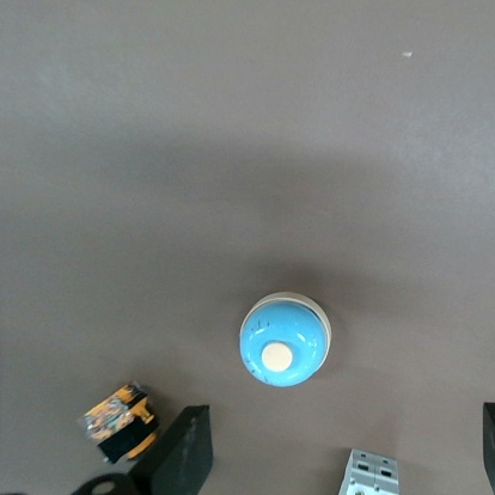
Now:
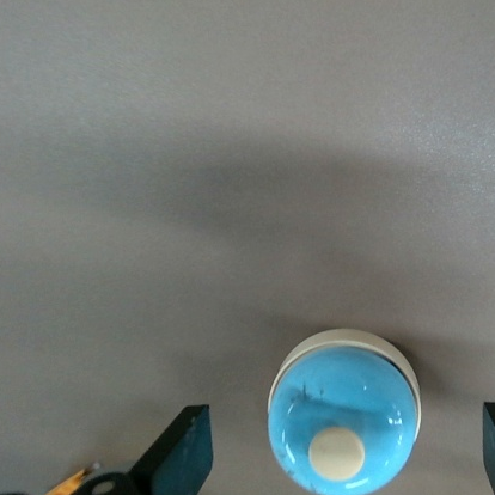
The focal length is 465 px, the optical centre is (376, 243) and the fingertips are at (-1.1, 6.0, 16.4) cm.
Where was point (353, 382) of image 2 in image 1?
[288, 320]
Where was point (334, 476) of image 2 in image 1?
[275, 368]
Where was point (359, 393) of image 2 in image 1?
[291, 326]
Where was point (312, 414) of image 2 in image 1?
[263, 336]
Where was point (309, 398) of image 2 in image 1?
[261, 328]
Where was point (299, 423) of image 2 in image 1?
[256, 342]
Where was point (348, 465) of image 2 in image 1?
[283, 362]
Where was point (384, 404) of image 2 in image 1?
[305, 331]
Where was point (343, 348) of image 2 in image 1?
[283, 302]
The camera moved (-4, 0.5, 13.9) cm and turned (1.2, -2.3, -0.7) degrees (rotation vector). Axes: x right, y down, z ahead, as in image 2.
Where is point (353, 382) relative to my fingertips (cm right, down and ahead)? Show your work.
Same point in image 1: (288, 320)
Lens distortion: small
Corrected for the turn = (288, 320) rotated by (-1.2, 2.3, 0.7) degrees = (306, 329)
Shift in y = 329 - 382 = -53 px
Pixels from centre = 329 - 243 = 86 px
Depth = (focal length × move down - pixels from centre × move ahead) / shift = (465 × 0.5 - 86 × 13.9) / (-53) = (232.5 - 1195.4) / (-53) = -962.9 / (-53) = 18.2 cm
Right of the camera = (x - centre x) × depth / focal length = (353 - 376) × 18.2 / 465 = -0.9 cm
Down from the camera = (y - centre y) × depth / focal length = (382 - 243) × 18.2 / 465 = 5.4 cm
From the fingertips = (right, down, depth) - fingertips = (-0.9, 5.4, 18.2) - (-1.1, 6.0, 16.4) = (0.2, -0.6, 1.8) cm
Between the fingers? no
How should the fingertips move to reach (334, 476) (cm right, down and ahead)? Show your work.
Same point in image 1: (275, 368)
Lens distortion: small
Corrected for the turn = (275, 368) rotated by (-1.2, 2.3, 0.7) degrees = (292, 376)
Shift in y = 376 - 476 = -100 px
Pixels from centre = 376 - 243 = 133 px
Depth = (focal length × move down - pixels from centre × move ahead) / shift = (465 × 0.5 - 133 × 13.9) / (-100) = (232.5 - 1848.7) / (-100) = -1616.2 / (-100) = 16.2 cm
Right of the camera = (x - centre x) × depth / focal length = (334 - 376) × 16.2 / 465 = -1.5 cm
Down from the camera = (y - centre y) × depth / focal length = (476 - 243) × 16.2 / 465 = 8.1 cm
From the fingertips = (right, down, depth) - fingertips = (-1.5, 8.1, 16.2) - (-1.1, 6.0, 16.4) = (-0.4, 2.1, -0.2) cm
Between the fingers? no
